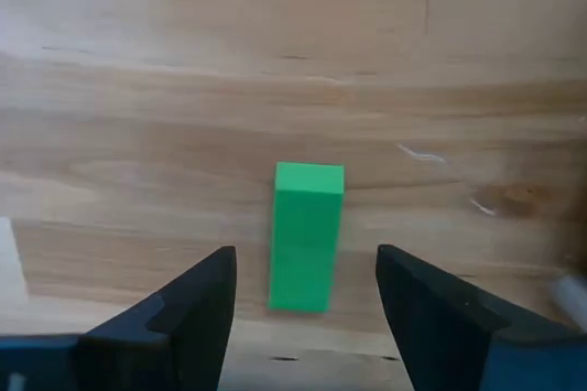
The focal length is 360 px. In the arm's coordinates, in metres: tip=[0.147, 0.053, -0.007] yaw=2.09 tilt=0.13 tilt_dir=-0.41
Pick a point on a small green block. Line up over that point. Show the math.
Small green block: pixel (308, 182)
Going straight down, the gripper lands at: (312, 254)
Offset right in the picture ~ -0.003 m
Offset up in the picture ~ 0.023 m
Picture right, in the arm's axes = (cos(yaw), sin(yaw)) = (cos(2.09), sin(2.09)) = (-0.496, 0.868)
Picture up, in the arm's axes = (-sin(yaw), cos(yaw)) = (-0.868, -0.496)
Move = offset right * picture right + offset up * picture up = -0.003 * (-0.496, 0.868) + 0.023 * (-0.868, -0.496) = (-0.018, -0.014) m
Goal = tip + move = (0.147, 0.053) + (-0.018, -0.014) = (0.129, 0.039) m
Distance to move = sqrt((-0.018)**2 + (-0.014)**2) = 0.023 m
Lined up to begin with (within 0.02 m)? 0.023 >= 0.02, so no
